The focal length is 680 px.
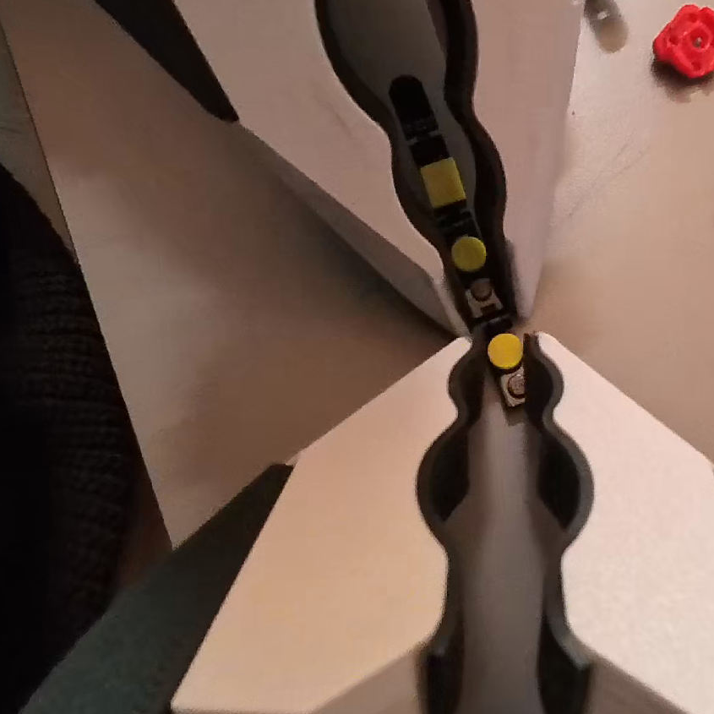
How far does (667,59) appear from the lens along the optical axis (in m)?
0.159

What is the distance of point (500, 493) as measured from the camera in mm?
146

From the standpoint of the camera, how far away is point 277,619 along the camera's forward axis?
0.075m

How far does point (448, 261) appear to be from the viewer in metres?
0.140

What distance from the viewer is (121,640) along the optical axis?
77 millimetres

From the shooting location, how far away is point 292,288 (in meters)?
0.171
